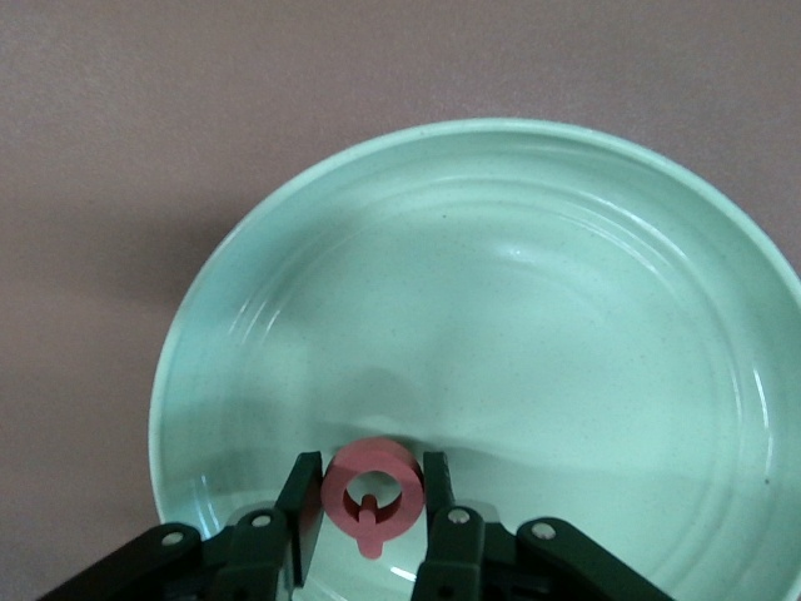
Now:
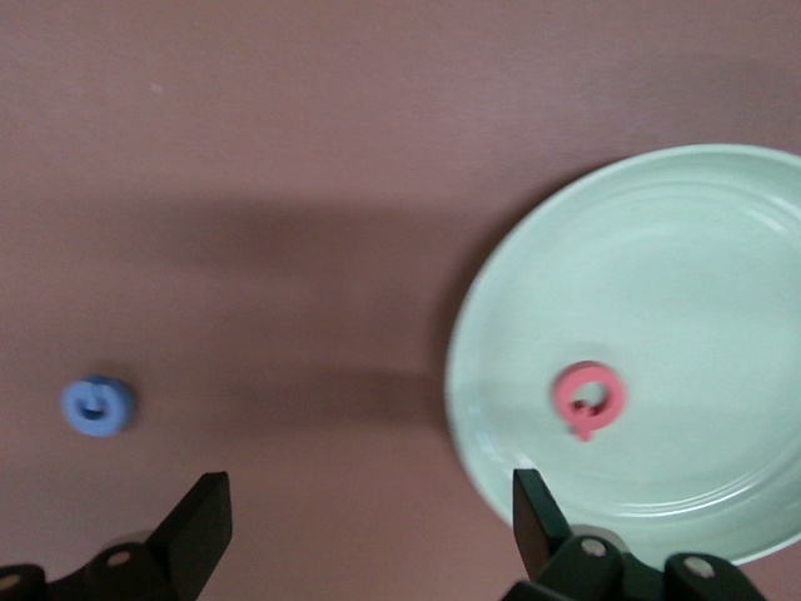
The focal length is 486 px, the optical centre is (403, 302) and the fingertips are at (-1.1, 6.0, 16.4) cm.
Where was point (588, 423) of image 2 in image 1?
[374, 533]
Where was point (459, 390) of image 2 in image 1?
[168, 481]
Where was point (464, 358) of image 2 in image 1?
[175, 425]
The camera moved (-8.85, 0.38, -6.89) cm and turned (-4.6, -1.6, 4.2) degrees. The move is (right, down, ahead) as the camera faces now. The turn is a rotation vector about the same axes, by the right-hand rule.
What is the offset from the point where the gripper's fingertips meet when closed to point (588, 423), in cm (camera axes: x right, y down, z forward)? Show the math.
Same point in image 1: (374, 533)
Lens distortion: small
With the camera's turn undone = (374, 533) rotated by (4.6, 1.6, -4.2) degrees = (403, 488)
Parallax in x = 403 - 588 = -185 px
Pixels from centre = 403 - 403 = 0 px
Depth = (focal length × move right - pixels from centre × move ahead) / parallax = (486 × (-8.85) - 0 × (-6.89)) / (-185) = (-4301.1 - 0) / (-185) = -4301.1 / (-185) = 23.2 cm
Right of the camera = (x - centre x) × depth / focal length = (588 - 403) × 23.2 / 486 = 8.8 cm
Down from the camera = (y - centre y) × depth / focal length = (423 - 302) × 23.2 / 486 = 5.8 cm
Offset = (right, down, depth) - fingertips = (8.8, 5.8, 23.2) - (-1.1, 6.0, 16.4) = (9.9, -0.2, 6.8) cm
Is that point where the fingertips would close? no
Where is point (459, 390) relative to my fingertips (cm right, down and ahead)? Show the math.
Same point in image 1: (168, 481)
Lens distortion: small
With the camera's turn undone = (168, 481) rotated by (4.6, 1.6, -4.2) degrees = (202, 451)
Parallax in x = 202 - 459 = -257 px
Pixels from centre = 202 - 403 = -201 px
Depth = (focal length × move right - pixels from centre × move ahead) / parallax = (486 × (-8.85) - (-201) × (-6.89)) / (-257) = (-4301.1 - 1384.89) / (-257) = -5685.99 / (-257) = 22.1 cm
Right of the camera = (x - centre x) × depth / focal length = (459 - 403) × 22.1 / 486 = 2.5 cm
Down from the camera = (y - centre y) × depth / focal length = (390 - 302) × 22.1 / 486 = 4.0 cm
Offset = (right, down, depth) - fingertips = (2.5, 4.0, 22.1) - (-1.1, 6.0, 16.4) = (3.6, -2.0, 5.7) cm
Is that point where the fingertips would close? no
